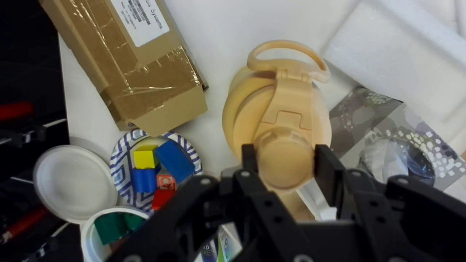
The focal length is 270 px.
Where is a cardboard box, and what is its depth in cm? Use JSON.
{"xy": [127, 69], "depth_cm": 35.1}
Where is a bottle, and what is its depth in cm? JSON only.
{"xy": [233, 120], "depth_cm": 21.5}
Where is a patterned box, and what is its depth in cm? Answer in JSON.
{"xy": [386, 125], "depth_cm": 27.3}
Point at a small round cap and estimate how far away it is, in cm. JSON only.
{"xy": [285, 158], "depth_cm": 16.9}
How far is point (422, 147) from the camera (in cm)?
27.3
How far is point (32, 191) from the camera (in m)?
0.53
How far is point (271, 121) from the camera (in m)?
0.18
